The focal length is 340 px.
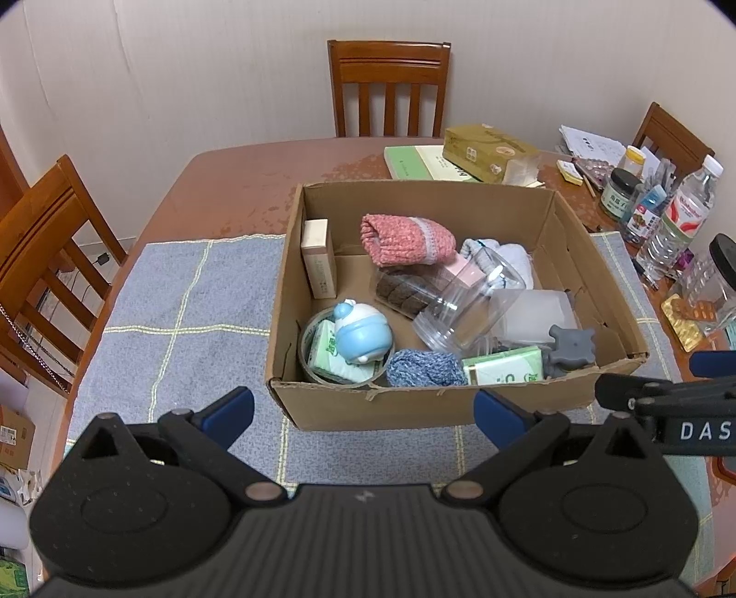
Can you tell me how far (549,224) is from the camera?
1.155 ft

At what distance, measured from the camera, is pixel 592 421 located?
27.5 centimetres

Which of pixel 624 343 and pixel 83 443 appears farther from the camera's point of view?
pixel 624 343

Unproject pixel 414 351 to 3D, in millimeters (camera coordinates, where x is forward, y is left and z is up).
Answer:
(244, -36, -30)

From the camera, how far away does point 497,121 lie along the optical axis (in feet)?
3.432

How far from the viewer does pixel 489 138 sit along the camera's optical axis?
0.447 m

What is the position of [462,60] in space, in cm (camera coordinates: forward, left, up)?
(87.2, -32.2, 81.8)

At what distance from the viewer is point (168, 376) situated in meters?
0.311

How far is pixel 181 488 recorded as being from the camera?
5.5 centimetres

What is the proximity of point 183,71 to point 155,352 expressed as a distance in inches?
42.97

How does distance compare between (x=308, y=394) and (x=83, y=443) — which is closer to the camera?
(x=83, y=443)

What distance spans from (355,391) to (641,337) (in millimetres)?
233

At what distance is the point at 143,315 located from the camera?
35.6 cm

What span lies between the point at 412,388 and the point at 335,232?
23.3 cm

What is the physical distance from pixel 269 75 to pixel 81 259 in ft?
2.689

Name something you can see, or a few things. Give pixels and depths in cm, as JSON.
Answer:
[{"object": "cardboard box", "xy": [428, 405], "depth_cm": 21.8}]

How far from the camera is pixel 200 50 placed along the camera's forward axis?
2.627 ft

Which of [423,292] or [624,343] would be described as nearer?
[624,343]
